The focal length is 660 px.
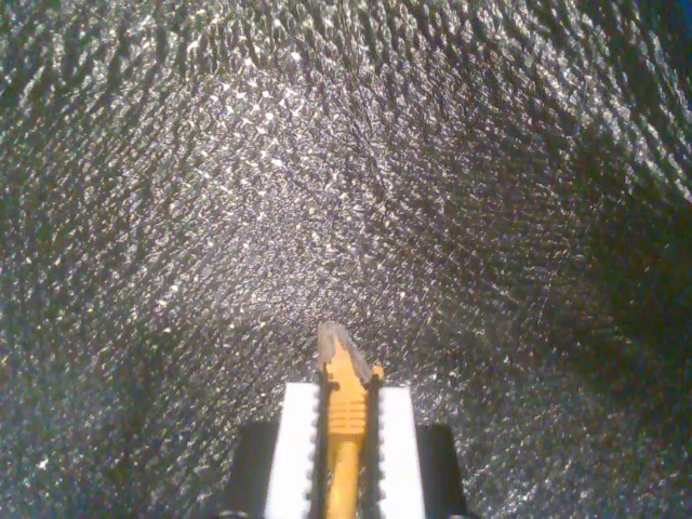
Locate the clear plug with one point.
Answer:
[334,342]

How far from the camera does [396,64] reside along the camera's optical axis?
1.194 ft

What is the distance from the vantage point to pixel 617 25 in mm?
389

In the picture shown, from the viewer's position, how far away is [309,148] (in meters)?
0.347

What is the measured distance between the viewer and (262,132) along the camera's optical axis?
0.346 meters

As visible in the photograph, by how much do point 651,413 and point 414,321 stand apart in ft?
0.424

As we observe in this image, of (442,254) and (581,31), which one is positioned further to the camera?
(581,31)

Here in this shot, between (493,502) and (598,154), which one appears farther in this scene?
(598,154)

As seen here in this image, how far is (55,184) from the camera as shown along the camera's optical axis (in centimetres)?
32.6

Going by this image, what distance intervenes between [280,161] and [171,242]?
0.069 m

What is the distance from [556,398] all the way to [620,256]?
86 millimetres

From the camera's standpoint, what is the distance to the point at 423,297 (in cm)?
33.7

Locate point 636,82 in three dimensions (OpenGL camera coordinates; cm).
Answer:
(16.3, 10.1, -38.2)

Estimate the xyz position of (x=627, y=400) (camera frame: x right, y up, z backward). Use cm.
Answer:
(13.9, -7.3, -33.8)

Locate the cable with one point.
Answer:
(343,406)

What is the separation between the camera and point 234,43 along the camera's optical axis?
0.353 m

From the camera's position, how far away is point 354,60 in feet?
1.185

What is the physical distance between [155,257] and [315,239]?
79mm
